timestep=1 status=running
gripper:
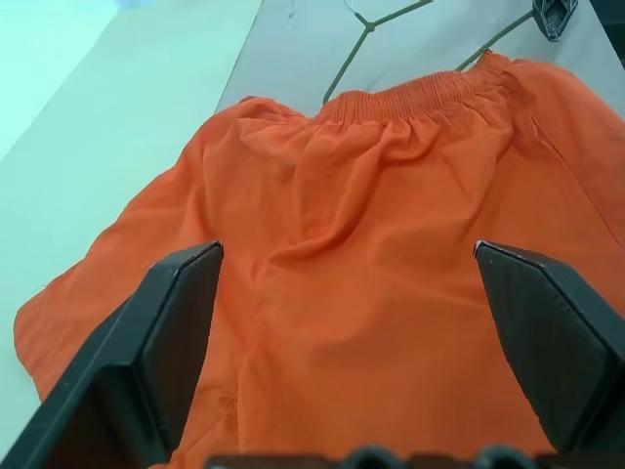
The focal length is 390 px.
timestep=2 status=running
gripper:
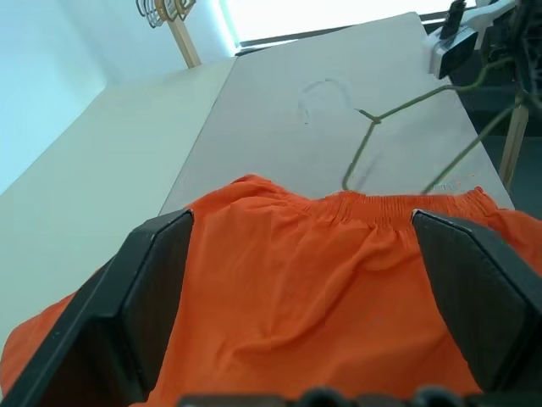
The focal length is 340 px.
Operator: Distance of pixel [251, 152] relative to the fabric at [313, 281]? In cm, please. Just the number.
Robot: 26.2
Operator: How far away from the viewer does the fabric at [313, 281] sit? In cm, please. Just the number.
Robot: 28.6
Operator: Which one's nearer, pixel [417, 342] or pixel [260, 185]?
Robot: pixel [417, 342]
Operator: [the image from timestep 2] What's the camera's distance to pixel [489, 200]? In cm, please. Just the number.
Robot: 28.2
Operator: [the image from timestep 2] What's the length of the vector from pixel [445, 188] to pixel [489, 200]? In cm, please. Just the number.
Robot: 5.1
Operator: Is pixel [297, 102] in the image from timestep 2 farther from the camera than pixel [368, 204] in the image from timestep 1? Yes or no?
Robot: yes
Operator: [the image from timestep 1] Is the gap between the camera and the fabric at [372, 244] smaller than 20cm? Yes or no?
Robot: no
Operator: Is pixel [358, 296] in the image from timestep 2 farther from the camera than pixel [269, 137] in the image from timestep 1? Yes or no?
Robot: no
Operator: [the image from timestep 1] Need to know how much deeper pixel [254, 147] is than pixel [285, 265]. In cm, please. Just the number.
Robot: 5.5
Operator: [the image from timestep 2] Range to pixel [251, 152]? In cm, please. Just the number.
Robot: 49.8
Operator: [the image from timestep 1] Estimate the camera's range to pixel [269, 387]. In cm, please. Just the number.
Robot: 23.5
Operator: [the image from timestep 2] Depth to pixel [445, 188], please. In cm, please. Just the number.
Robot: 33.0
